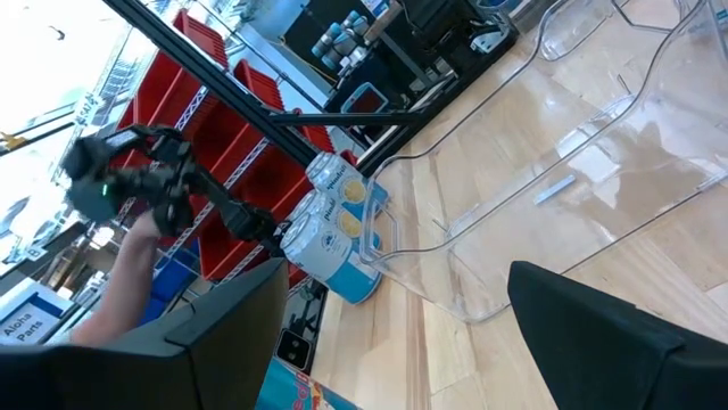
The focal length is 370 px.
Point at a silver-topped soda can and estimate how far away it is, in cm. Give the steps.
Location: (316, 246)
Endpoints: (290, 228), (376, 287)
Size in pixels = sqrt((376 - 290)^2 + (287 - 228)^2) = 104 px
Physical size ≈ 12.8 cm
Distance = focal length * physical size / size in pixels = 370 * 12.8 / 104 = 45.5 cm
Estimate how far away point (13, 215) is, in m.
3.44
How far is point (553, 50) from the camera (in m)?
0.49
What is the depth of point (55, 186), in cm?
355.9
